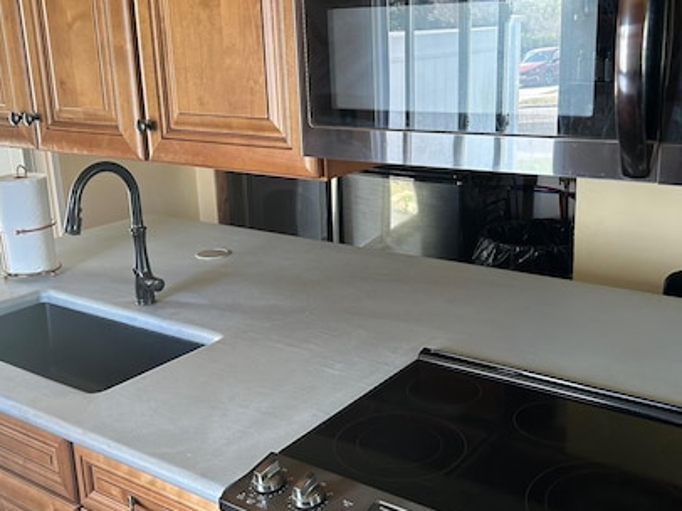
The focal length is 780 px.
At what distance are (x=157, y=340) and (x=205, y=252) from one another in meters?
0.47

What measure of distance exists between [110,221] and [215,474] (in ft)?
6.89

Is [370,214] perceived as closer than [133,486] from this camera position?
No

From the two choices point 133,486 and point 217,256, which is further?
point 217,256

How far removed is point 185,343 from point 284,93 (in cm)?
60

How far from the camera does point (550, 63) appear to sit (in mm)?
1088

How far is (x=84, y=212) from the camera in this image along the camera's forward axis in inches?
116

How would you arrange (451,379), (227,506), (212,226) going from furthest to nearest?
(212,226), (451,379), (227,506)

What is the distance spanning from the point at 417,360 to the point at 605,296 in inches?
21.6

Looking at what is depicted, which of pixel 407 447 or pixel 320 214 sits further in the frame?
pixel 320 214

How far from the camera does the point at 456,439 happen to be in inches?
48.0

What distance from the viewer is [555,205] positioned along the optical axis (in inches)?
102

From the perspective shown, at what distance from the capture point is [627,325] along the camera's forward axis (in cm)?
159

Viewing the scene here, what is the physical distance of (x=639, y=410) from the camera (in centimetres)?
124

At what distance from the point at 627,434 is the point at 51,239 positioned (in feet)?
5.06

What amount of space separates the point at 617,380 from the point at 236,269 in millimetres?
1052

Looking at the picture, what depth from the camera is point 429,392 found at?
4.45ft

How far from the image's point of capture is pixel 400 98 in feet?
4.11

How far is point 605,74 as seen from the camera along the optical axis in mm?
1047

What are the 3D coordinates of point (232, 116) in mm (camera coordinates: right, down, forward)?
(-219, -281, 1573)

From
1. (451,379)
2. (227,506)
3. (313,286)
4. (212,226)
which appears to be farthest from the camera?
(212,226)

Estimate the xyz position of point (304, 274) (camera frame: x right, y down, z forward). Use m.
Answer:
(-0.09, 0.05, 1.99)

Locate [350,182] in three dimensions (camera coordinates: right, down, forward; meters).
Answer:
(0.04, -0.28, 2.93)
